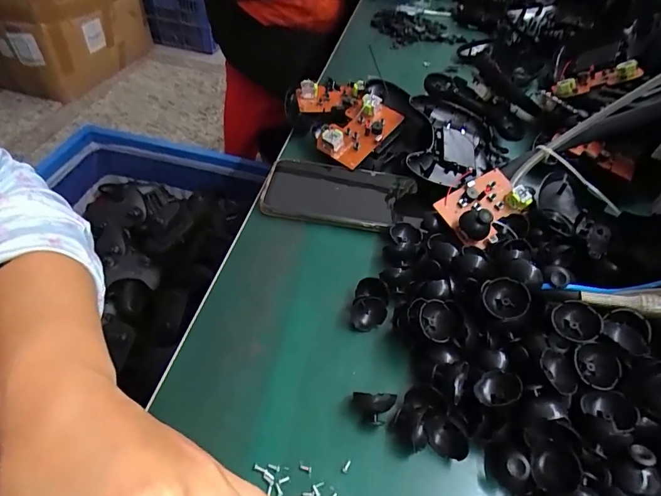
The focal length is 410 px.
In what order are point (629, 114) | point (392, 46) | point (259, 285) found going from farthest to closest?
point (392, 46)
point (629, 114)
point (259, 285)

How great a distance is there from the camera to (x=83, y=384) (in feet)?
0.575

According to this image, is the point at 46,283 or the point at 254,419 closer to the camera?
the point at 46,283

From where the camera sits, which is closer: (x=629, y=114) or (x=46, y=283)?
(x=46, y=283)

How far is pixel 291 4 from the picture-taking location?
90.0cm

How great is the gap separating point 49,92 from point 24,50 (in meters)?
0.197

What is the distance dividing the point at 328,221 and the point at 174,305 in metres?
0.540

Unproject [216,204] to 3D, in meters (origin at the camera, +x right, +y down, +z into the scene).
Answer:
(-0.294, -0.113, 1.066)

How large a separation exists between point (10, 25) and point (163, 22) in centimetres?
94.5

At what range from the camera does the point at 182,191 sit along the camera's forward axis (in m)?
1.119

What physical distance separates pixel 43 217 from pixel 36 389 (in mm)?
137

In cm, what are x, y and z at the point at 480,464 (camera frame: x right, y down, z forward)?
(9.1, 13.1, 25.0)

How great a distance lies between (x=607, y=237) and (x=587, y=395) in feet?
0.614

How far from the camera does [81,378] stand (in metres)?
0.178

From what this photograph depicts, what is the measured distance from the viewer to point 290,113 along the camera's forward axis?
479 millimetres

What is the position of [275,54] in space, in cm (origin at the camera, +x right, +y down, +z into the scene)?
(-13.4, -47.1, 100.5)

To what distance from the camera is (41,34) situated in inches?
67.72

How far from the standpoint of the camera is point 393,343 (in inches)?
11.94

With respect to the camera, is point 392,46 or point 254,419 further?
point 392,46

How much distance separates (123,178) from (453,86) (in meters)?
0.926

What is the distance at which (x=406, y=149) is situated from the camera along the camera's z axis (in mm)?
439

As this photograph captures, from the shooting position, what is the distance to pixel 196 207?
3.329ft

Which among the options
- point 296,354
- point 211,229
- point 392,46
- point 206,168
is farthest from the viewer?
point 206,168
